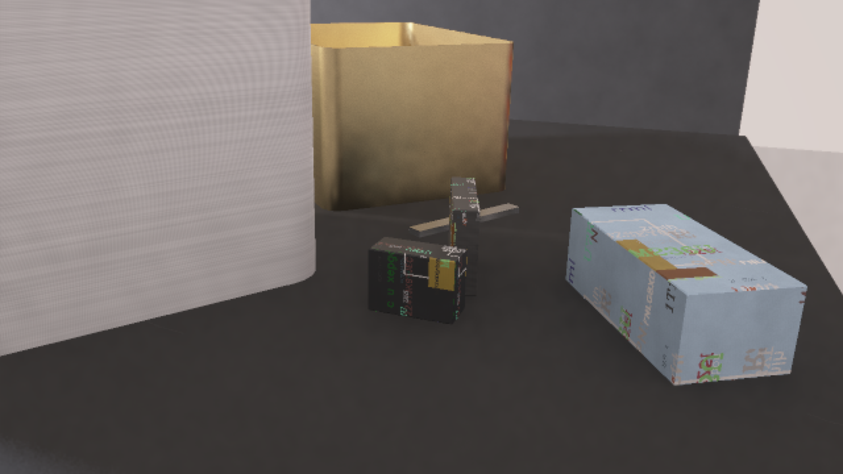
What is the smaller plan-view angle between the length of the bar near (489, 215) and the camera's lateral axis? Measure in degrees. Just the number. 39
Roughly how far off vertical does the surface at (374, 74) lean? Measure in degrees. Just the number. 0
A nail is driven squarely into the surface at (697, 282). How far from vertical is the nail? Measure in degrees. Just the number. 0
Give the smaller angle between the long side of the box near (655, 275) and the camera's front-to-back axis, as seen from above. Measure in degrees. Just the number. 13
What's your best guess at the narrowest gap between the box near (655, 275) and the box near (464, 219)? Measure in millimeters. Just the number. 68
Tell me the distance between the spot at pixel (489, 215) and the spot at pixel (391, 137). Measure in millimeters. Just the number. 116
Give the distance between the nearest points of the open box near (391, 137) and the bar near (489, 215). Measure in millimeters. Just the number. 53
